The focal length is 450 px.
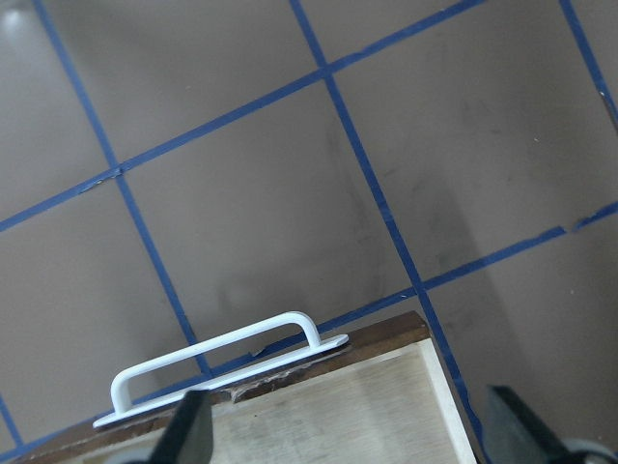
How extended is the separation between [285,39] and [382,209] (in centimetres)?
19.9

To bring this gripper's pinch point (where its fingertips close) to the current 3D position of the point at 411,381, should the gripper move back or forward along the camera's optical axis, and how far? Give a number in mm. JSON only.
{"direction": "forward", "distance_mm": 189}

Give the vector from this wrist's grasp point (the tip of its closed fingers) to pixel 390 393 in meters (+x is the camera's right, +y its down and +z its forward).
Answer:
(0.049, 0.069, 0.191)

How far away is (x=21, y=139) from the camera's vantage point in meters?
0.48

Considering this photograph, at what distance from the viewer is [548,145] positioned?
44.1 centimetres

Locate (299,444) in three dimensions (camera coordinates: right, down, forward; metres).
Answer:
(-0.012, 0.174, 0.360)

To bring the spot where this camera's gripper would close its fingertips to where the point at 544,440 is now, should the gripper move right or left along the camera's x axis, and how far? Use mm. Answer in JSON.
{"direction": "right", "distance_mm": 47}

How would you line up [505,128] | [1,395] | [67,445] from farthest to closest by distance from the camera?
[1,395] > [505,128] > [67,445]

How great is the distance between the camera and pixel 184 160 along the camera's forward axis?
1.542ft

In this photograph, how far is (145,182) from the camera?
0.47m

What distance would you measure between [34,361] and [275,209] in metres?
0.32

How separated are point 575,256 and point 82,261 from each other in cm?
51.6

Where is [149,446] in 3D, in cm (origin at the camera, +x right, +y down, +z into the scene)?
(-13.0, 17.1, 35.0)

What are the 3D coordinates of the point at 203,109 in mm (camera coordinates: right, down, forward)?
(-116, -124, 465)

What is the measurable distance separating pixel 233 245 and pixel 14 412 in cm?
32.1

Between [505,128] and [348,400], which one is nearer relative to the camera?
[348,400]

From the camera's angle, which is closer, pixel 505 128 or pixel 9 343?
pixel 505 128

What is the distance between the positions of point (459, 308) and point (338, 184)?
0.585ft

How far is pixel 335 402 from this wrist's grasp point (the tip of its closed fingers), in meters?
0.21

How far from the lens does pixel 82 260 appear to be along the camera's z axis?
48.6cm

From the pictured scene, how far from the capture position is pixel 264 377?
30.4cm

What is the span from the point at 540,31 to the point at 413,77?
12.9cm

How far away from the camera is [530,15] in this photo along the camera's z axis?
0.43 meters

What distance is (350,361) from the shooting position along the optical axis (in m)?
0.29

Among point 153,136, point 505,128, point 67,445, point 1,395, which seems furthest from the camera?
point 1,395

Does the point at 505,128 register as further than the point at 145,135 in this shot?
No

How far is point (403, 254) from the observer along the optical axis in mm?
459
